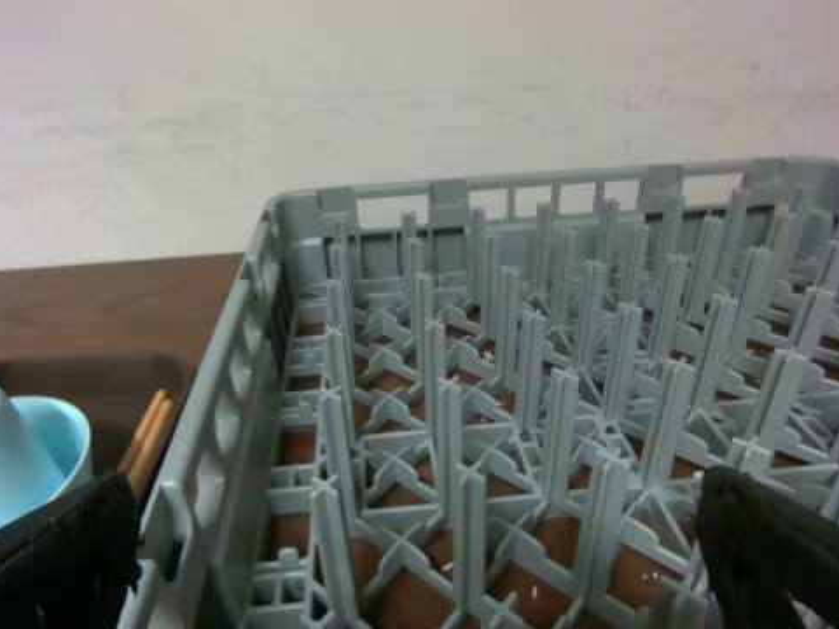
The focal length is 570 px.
Input: Distance between end-effector fingertips and the brown tray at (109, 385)? Answer in m. Return JSON.
Output: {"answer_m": 0.385}
Input: How far apart sideways are the gripper tips and the grey rack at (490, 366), and in what direction? Answer in m. Return JSON. Use signs: + is right.
Output: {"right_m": 0.057}
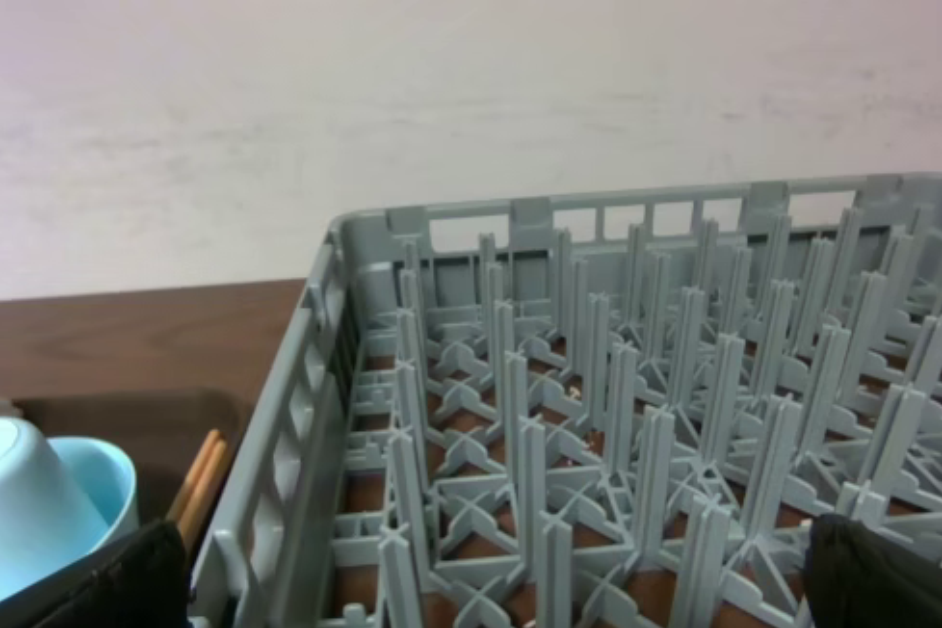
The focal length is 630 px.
Input: Distance between end-effector fingertips and the brown tray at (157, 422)? Answer in m. Return JSON.
Output: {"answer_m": 0.386}
